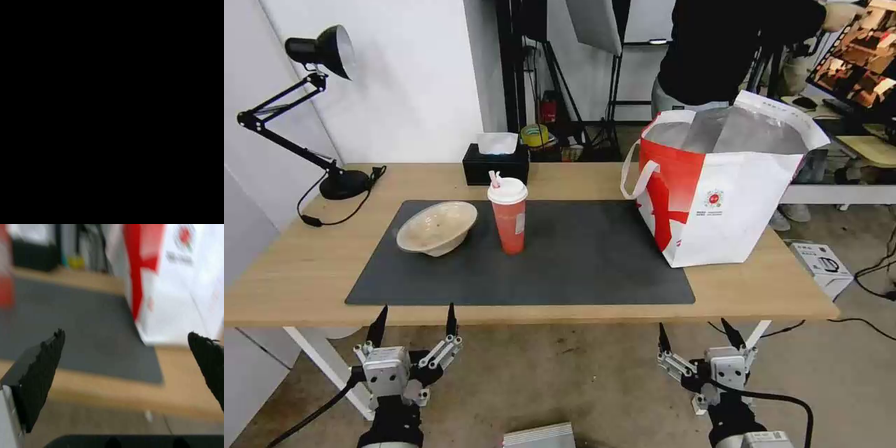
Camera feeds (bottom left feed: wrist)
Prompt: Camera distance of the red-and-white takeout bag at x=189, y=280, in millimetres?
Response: That's 324 mm.

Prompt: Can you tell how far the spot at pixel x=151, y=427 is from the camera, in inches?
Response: 46.3 in from the camera.

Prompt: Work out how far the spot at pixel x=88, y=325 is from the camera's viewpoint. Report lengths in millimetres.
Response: Roughly 425 mm.

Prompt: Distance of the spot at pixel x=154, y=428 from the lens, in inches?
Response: 46.0 in.

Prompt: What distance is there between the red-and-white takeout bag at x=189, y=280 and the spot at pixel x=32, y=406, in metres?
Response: Close to 0.343 m.

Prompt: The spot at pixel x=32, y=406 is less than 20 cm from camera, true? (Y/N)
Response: Y.

